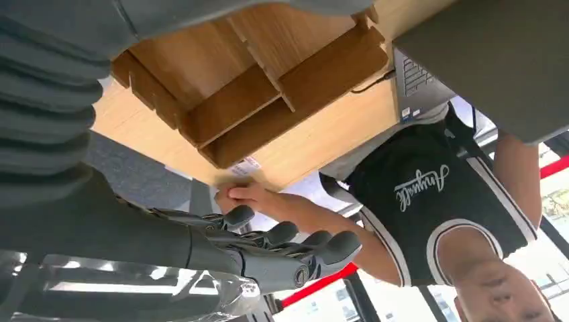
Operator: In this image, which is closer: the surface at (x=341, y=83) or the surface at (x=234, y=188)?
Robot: The surface at (x=341, y=83).
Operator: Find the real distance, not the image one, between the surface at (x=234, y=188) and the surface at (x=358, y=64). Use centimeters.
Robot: About 40.0 cm.
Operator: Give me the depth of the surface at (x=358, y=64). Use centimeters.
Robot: About 25.9 cm.
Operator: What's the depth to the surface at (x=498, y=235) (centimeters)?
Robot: About 71.8 cm.
